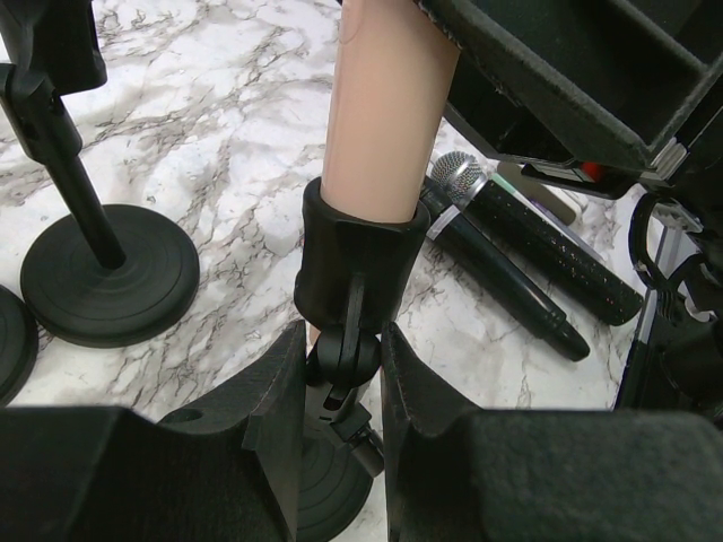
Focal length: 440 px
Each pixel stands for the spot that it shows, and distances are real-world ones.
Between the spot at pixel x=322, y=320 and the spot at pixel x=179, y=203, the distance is 26.1 centimetres.
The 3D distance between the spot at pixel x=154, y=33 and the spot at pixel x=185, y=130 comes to 14.6 centimetres.
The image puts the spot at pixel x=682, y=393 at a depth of 39.5 centimetres.
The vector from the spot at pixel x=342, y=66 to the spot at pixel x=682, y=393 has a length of 43.5 centimetres.
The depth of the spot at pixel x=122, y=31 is 45.3 centimetres.
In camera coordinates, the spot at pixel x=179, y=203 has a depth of 36.7 centimetres.
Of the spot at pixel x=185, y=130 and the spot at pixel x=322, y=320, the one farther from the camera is the spot at pixel x=185, y=130.
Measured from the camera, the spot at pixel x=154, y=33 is 46.5 centimetres away.
